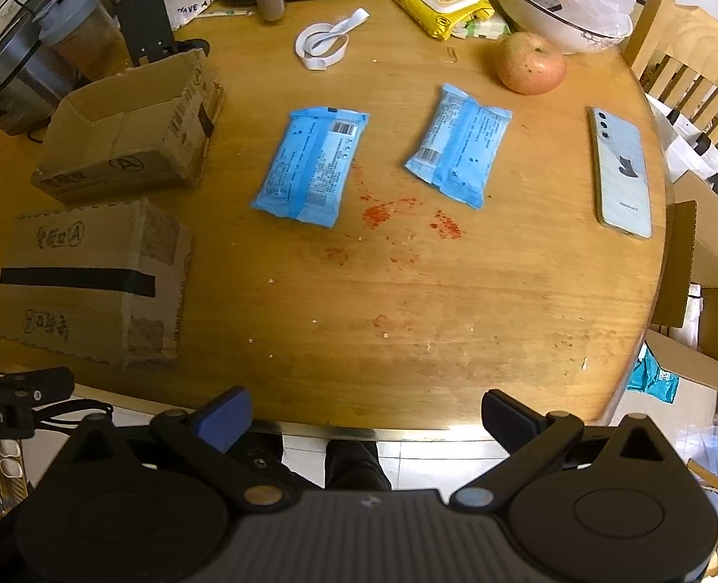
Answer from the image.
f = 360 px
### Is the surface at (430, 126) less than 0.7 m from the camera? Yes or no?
Yes

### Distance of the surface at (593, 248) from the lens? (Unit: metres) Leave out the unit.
0.303

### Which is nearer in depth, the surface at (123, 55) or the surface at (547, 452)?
surface at (547, 452)

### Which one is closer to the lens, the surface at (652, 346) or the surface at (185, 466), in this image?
surface at (185, 466)

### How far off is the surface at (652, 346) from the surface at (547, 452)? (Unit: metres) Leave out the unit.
0.418

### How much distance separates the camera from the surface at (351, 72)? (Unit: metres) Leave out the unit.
0.351

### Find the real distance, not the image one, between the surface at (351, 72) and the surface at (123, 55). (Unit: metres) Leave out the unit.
0.375

